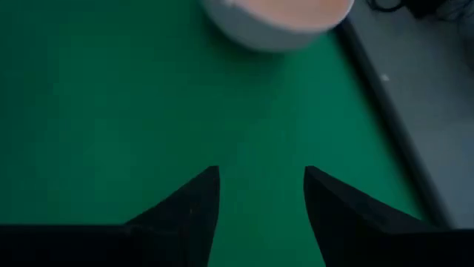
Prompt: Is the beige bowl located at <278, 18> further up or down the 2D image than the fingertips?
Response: up

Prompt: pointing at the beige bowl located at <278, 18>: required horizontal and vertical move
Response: right 2.5 centimeters, then up 7.9 centimeters

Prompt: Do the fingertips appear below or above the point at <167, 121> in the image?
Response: below

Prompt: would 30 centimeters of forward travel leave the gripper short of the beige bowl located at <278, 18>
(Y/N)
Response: N

